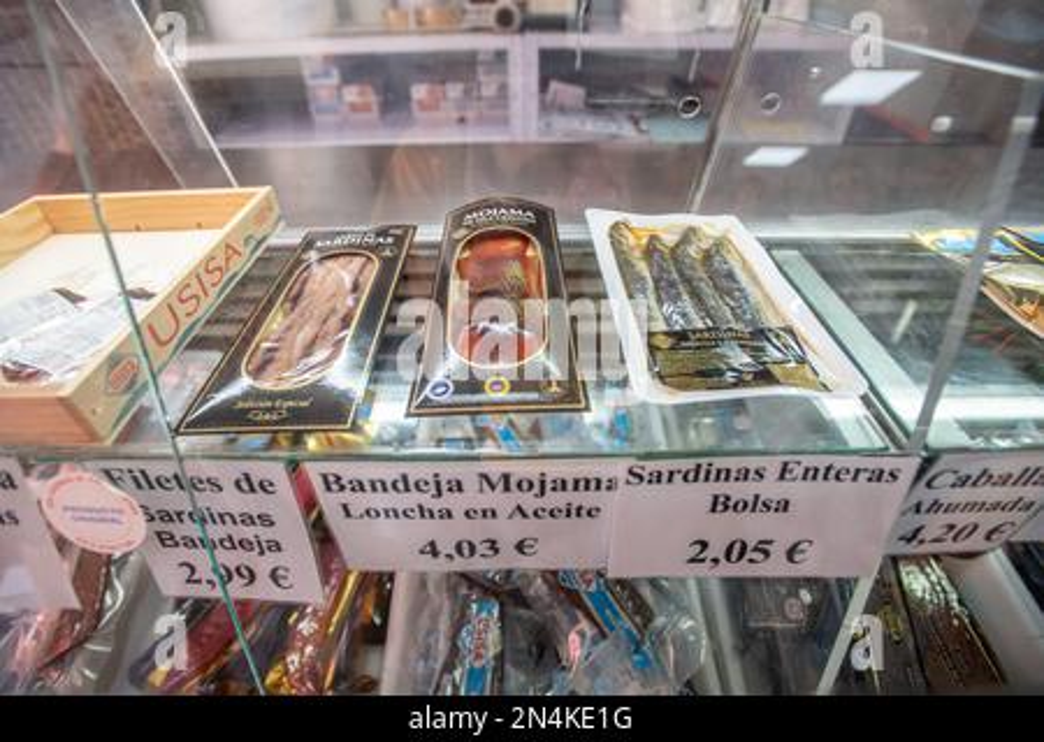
Give me the range from the camera to the price label card at pixel <469, 513>.
(A) 9in (B) 15in (C) 38in (D) 24in
B
For point <643, 592> and the smoked fish product at pixel <711, 311>, which is farther from the camera?
(A) the smoked fish product at pixel <711, 311> (B) point <643, 592>
B
Of the two, point <504, 291> and point <247, 444>, which is closest to the camera?
(A) point <247, 444> (B) point <504, 291>
A
What's the spatial distance between the smoked fish product at pixel <711, 311> and the price label card at pixel <469, 513>?
(A) 34in (B) 73in (C) 7in (D) 16in
C
What is the distance between point <54, 179> and the dark fish fillet at pixel <636, 274>, measured point to point?
(A) 46in (B) 10in (C) 17in (D) 28in
C
How far is the dark fish fillet at pixel <636, 274> from where the picture was taken?
(A) 17in (B) 8in
A
Straight-line distance, point <643, 592> to point <247, 444>?
(A) 4in (B) 7in (C) 13in
C
